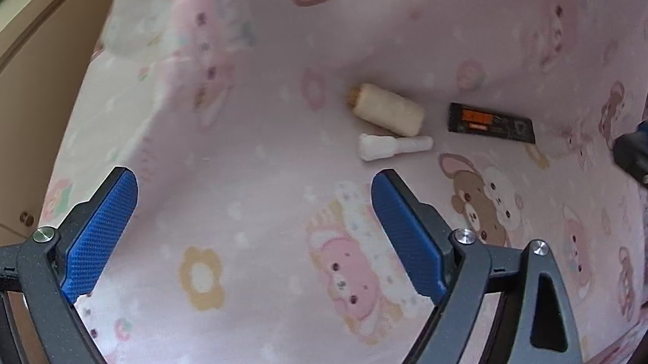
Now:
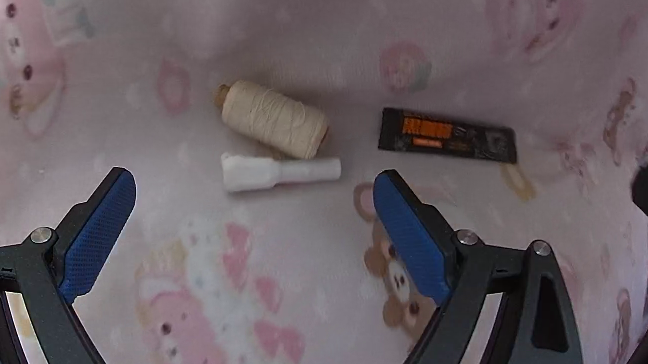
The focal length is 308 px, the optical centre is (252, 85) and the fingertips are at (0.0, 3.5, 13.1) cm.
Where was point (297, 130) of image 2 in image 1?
[408, 117]
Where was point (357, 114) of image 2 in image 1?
[434, 106]
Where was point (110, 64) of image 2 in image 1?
[265, 69]
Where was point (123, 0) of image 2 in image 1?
[278, 18]
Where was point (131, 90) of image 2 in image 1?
[284, 90]
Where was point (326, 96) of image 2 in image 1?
[418, 93]
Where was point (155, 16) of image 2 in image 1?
[302, 33]
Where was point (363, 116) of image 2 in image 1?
[438, 108]
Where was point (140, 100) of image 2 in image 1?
[290, 97]
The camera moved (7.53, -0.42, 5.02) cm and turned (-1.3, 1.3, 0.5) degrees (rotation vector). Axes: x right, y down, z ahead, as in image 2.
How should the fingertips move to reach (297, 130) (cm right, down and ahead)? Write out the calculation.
Same point in image 1: (408, 117)
Lens distortion: too large to triangulate
Estimated depth ~ 12.9 cm
Right of the camera = (x - centre x) * depth / focal length = (297 - 252) * 12.9 / 308 = 1.9 cm
Down from the camera = (y - centre y) * depth / focal length = (130 - 85) * 12.9 / 308 = 1.9 cm
Offset = (right, down, depth) - fingertips = (1.9, 1.9, 12.9) - (0.0, 3.5, 13.1) = (1.9, -1.6, -0.2) cm
Between the fingers? maybe
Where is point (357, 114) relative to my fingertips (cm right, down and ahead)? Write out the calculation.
Same point in image 1: (434, 106)
Lens distortion: too large to triangulate
Estimated depth ~ 14.7 cm
Right of the camera ~ 5.2 cm
Down from the camera ~ 1.5 cm
Offset = (right, down, depth) - fingertips = (5.2, 1.5, 14.7) - (0.0, 3.5, 13.1) = (5.2, -2.0, 1.6) cm
Between the fingers? no
